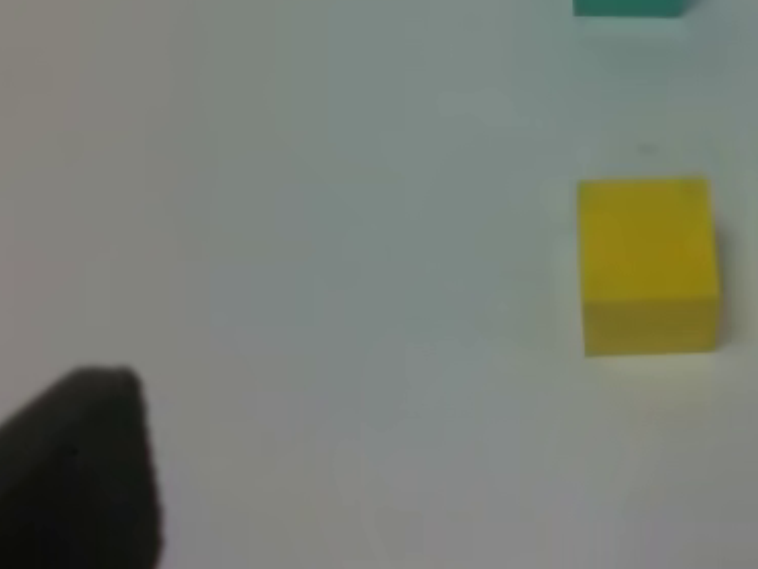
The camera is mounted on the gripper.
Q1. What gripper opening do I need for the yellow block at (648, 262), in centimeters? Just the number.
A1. 4.0

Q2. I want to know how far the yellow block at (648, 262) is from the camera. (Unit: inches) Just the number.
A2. 14.0

